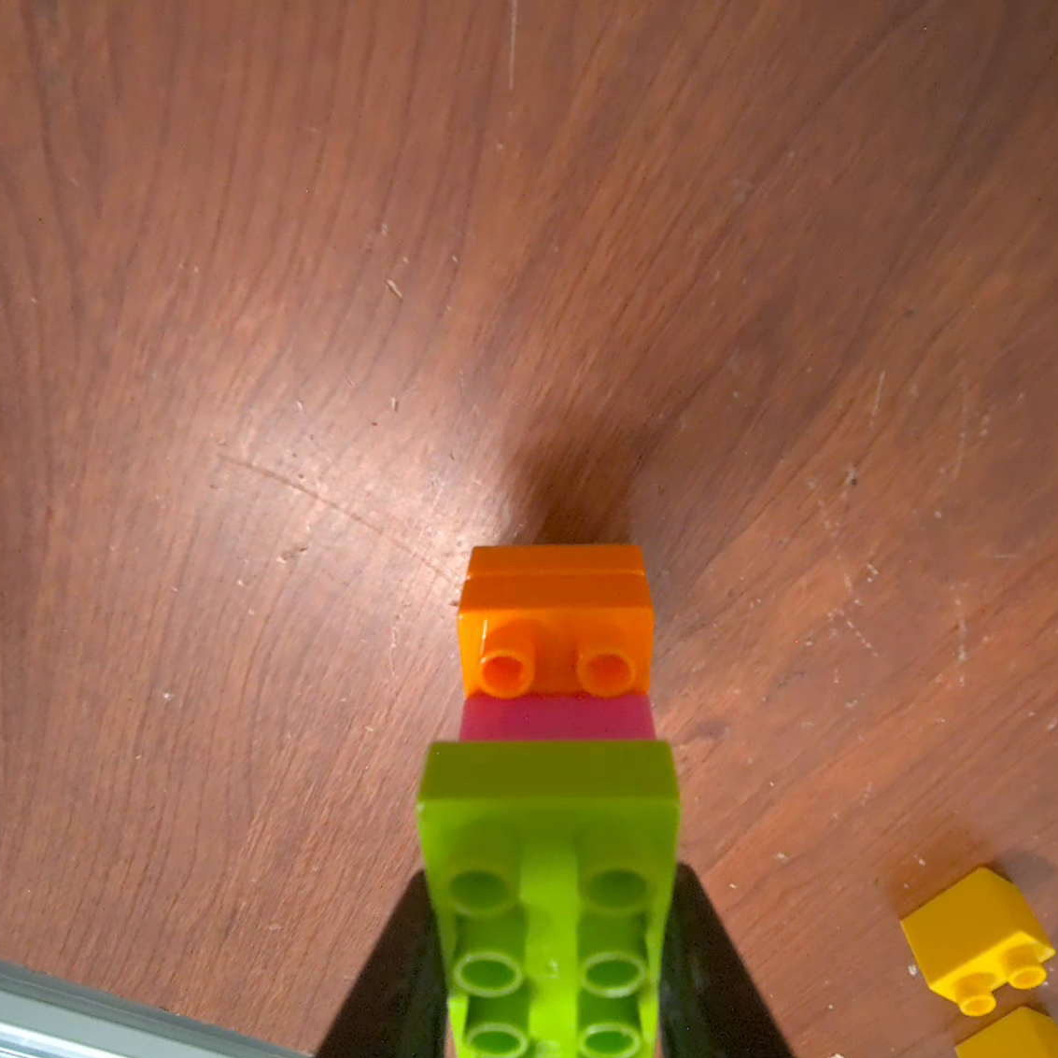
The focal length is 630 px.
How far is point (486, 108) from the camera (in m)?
0.104
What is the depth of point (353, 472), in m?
0.133
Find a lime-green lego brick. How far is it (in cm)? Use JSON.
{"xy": [543, 823], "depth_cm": 7.5}
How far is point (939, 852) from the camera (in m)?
0.183
